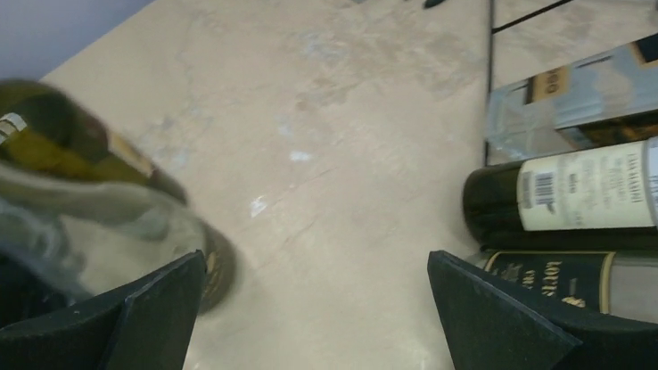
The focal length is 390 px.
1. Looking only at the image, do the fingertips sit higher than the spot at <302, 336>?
Yes.
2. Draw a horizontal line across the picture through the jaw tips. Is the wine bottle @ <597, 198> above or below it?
Above.
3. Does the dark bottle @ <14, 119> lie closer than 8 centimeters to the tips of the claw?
No.
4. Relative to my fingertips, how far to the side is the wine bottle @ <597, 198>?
Right by 18.4 centimeters.
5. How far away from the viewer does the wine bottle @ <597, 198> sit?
25.1 centimeters.
